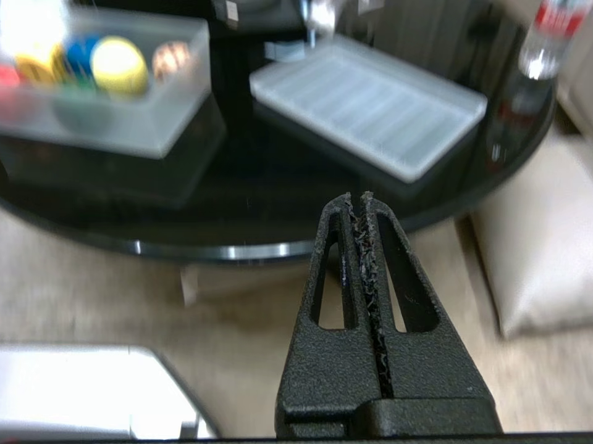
1. Distance of the point at (147, 355) from the lens?
50.8 centimetres.
2. Under 20 centimetres from the camera, the point at (188, 79)? Return a boolean.
False
3. Which is nearer to us in this shot, the point at (274, 111) or the point at (125, 234)?
The point at (125, 234).
4. Can you estimate how far the point at (84, 317) is from the point at (274, 111)?
57.0 centimetres.
5. How distant is the point at (115, 326) from the point at (439, 167)?
65.6 centimetres.
6. What's the z-distance of the point at (84, 317) from the camera?
79.5 centimetres.
